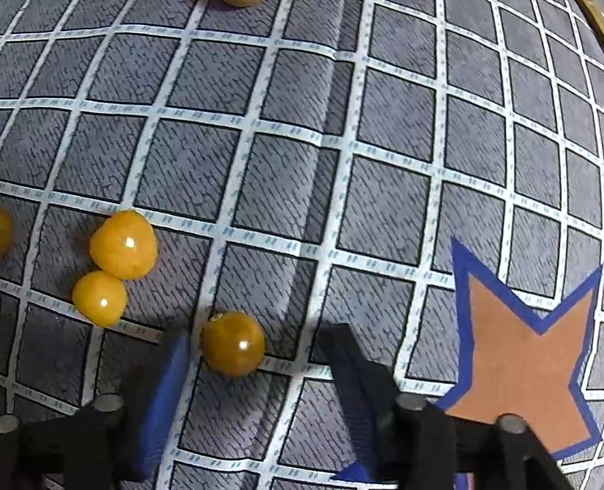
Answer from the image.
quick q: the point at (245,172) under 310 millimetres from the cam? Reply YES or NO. YES.
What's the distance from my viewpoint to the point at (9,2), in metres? 0.126 metres.
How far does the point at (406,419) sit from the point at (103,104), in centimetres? 15.5 centimetres.
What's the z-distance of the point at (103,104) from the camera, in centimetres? 12.6 centimetres.
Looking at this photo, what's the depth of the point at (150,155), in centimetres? 12.6 centimetres.
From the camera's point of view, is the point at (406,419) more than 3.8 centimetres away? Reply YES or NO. YES.
